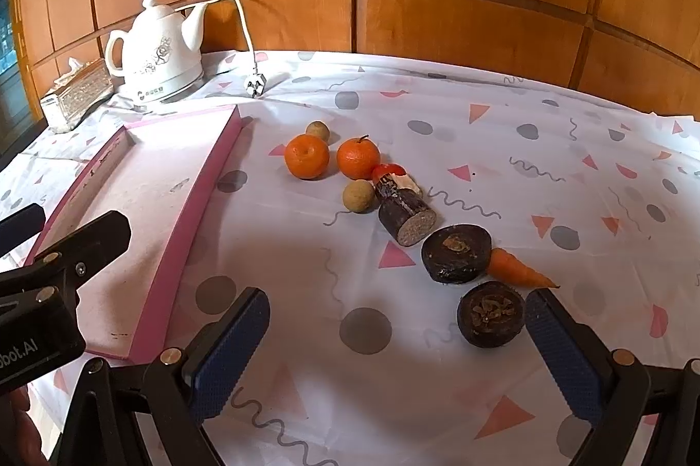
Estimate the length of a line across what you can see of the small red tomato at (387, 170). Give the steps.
True size: about 2.7 cm
Endpoints: (371, 175), (401, 167)
Size in pixels = sqrt((401 - 371)^2 + (175 - 167)^2) = 31 px
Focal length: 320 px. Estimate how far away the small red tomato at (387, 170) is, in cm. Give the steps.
Distance = focal length * true size / size in pixels = 320 * 2.7 / 31 = 27.9 cm
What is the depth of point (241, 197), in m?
0.254
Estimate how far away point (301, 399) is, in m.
0.139
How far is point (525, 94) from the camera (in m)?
0.462
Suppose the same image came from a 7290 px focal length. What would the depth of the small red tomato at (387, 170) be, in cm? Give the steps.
Distance = focal length * true size / size in pixels = 7290 * 2.7 / 31 = 634.9 cm
